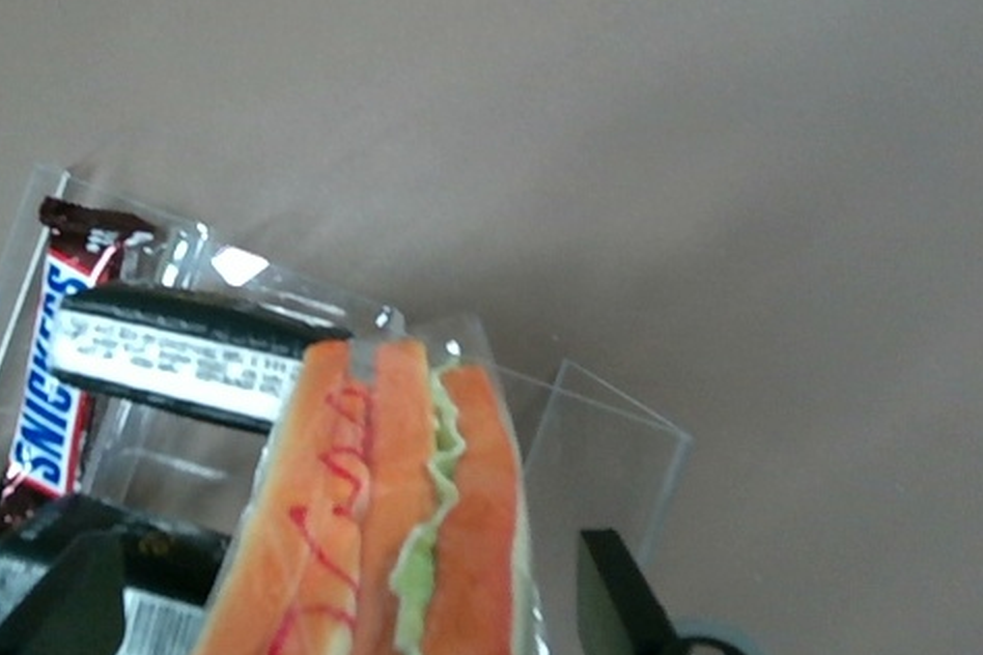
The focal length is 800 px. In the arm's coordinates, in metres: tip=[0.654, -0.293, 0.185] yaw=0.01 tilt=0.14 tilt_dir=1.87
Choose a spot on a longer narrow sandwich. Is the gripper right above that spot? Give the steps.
Longer narrow sandwich: at (363, 637)
Where the gripper would land: (357, 540)
Offset right in the image ≈ 0.005 m
Offset up in the image ≈ -0.003 m
Image right, in the arm's axes = (cos(yaw), sin(yaw)) = (cos(0.01), sin(0.01)) = (1.000, 0.010)
Image up, in the arm's axes = (-sin(yaw), cos(yaw)) = (-0.010, 1.000)
Move = offset right × image right + offset up × image up = 0.005 × (1.000, 0.010) + (-0.003) × (-0.010, 1.000) = (0.005, -0.003) m
Target = tip + move = (0.654, -0.293) + (0.005, -0.003) = (0.659, -0.296) m
Distance to move = √(0.005² + (-0.003)²) = 0.006 m
Lined up (within 0.02 m)? 0.006 < 0.02, so yes
